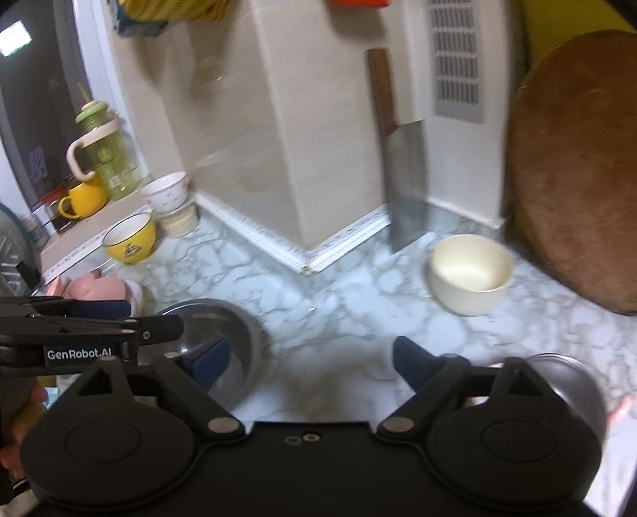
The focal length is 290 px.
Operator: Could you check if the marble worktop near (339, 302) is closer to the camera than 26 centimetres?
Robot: No
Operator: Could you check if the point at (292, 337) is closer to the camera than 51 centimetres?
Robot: Yes
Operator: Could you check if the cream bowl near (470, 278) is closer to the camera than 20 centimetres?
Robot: No
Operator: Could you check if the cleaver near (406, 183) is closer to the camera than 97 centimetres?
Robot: Yes
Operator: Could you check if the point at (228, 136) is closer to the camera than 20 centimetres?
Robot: No
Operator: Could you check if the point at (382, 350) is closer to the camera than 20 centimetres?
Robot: No
